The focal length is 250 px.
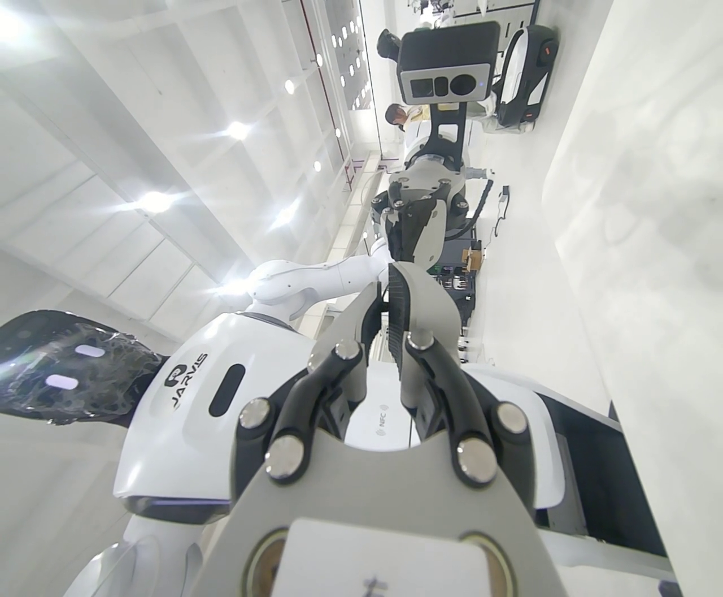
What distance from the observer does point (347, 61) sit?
610.1 centimetres

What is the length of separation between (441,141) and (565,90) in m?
2.424

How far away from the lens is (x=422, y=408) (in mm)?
85

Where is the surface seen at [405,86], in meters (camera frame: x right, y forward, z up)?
(0.016, 0.181, 0.139)

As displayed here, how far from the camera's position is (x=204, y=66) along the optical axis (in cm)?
370.2

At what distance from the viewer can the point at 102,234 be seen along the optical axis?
310.0 cm

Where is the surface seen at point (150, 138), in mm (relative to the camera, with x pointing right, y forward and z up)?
(-3044, 3295, 1845)

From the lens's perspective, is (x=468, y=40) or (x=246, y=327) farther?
(x=246, y=327)

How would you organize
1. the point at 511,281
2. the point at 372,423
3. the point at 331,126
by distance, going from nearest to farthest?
the point at 372,423 < the point at 511,281 < the point at 331,126

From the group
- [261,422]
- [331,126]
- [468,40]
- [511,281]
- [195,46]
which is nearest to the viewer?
[261,422]

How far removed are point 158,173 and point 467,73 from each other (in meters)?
4.767

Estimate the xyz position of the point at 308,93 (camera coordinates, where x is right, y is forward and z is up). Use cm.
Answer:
(-162.5, 548.5, 405.4)

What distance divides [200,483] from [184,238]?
459.9 cm

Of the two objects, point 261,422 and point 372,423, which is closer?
point 261,422

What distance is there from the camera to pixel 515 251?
279.8 cm

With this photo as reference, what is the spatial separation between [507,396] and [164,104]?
498.2 cm

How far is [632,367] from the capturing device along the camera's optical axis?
24.5 centimetres

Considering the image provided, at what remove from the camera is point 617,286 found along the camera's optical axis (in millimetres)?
271

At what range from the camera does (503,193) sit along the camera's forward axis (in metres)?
3.350

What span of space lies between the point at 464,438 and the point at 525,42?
2970mm

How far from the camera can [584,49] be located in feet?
5.386

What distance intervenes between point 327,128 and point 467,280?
504.2cm

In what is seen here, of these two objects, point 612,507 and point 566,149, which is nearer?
point 566,149
